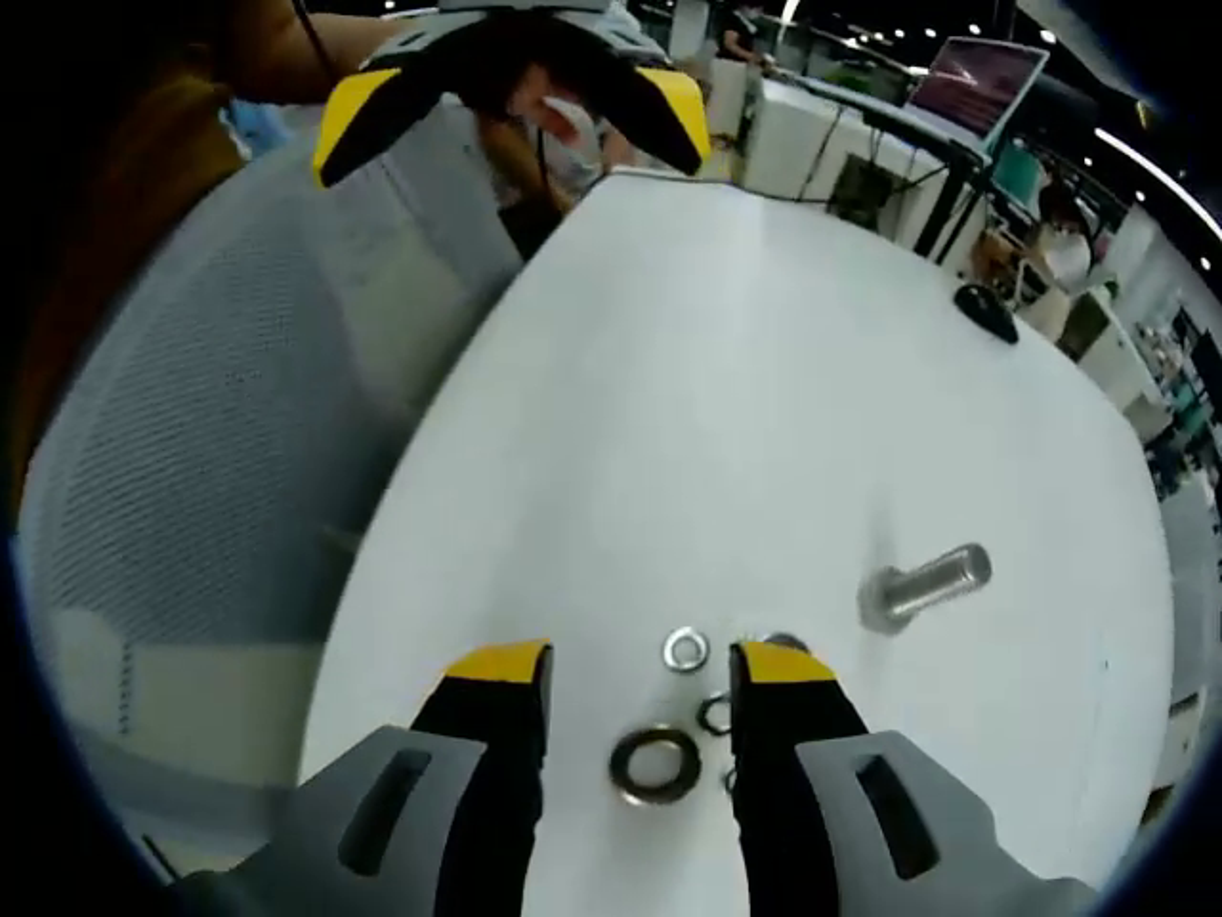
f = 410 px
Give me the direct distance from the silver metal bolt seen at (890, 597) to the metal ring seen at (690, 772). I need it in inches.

4.4 in or so.

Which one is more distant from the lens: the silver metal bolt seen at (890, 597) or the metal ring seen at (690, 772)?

The silver metal bolt is deeper.

